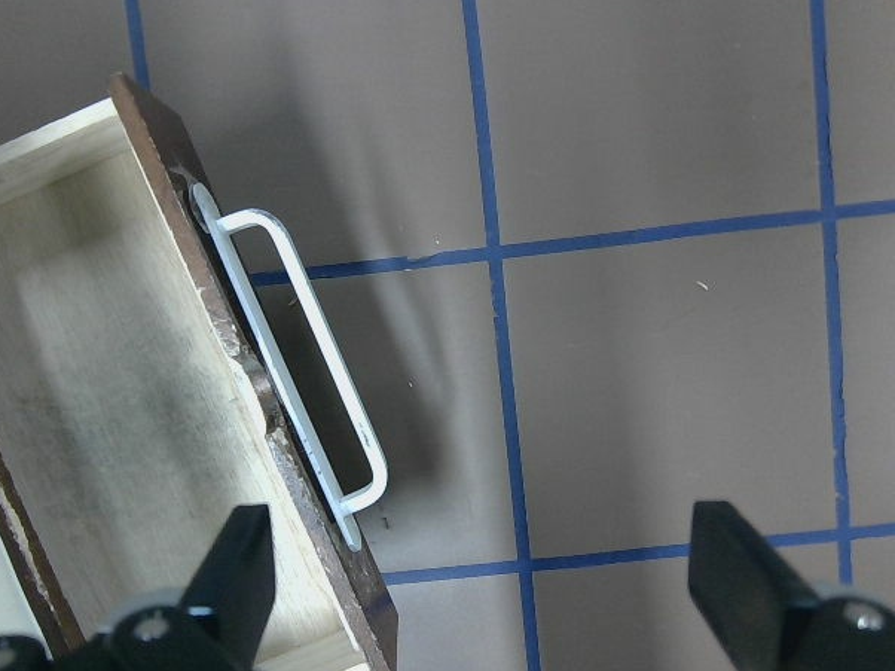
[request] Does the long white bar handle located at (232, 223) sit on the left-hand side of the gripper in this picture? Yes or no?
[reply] yes
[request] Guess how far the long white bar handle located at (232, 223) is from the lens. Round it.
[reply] 14 inches
